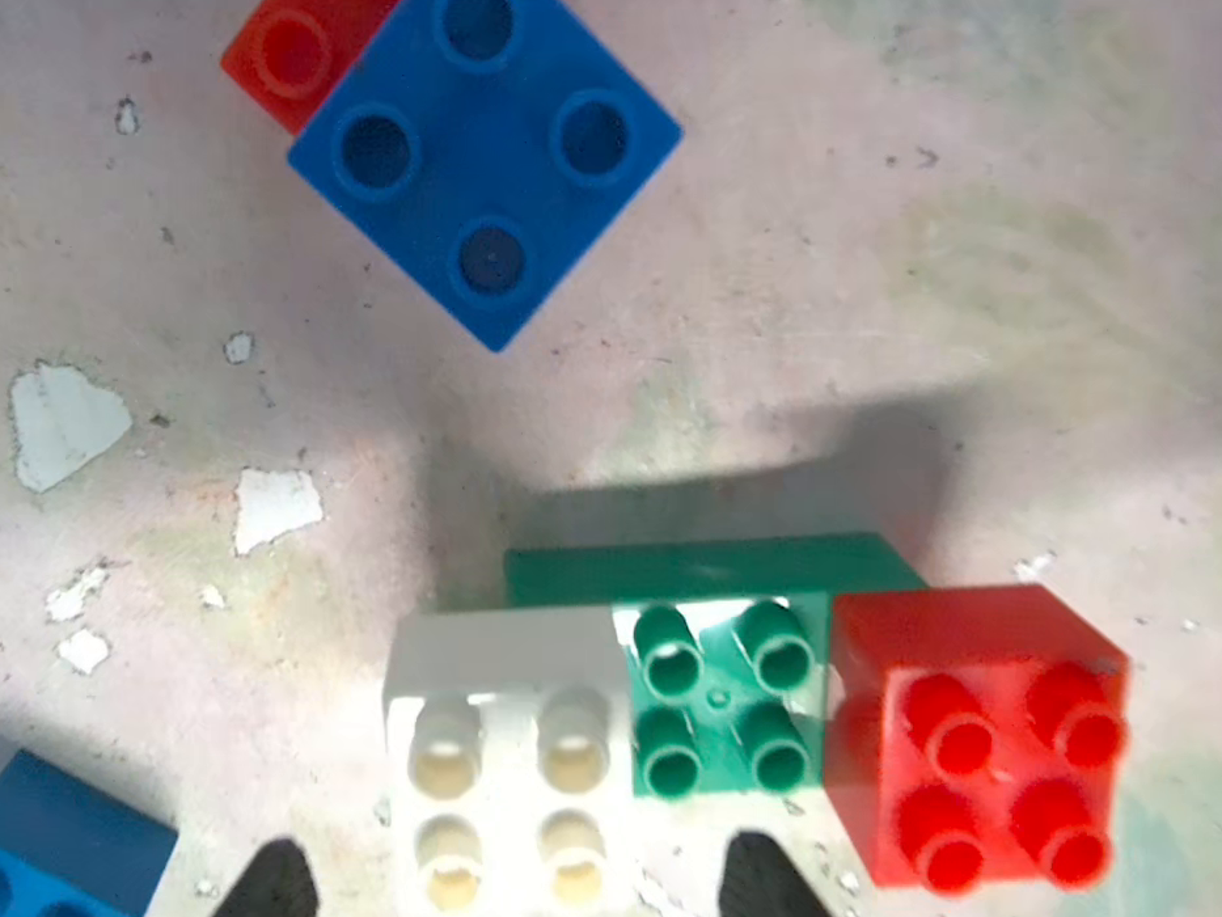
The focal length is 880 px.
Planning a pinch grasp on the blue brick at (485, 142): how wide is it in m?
0.031 m
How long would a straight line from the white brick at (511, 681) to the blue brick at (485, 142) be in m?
0.062 m
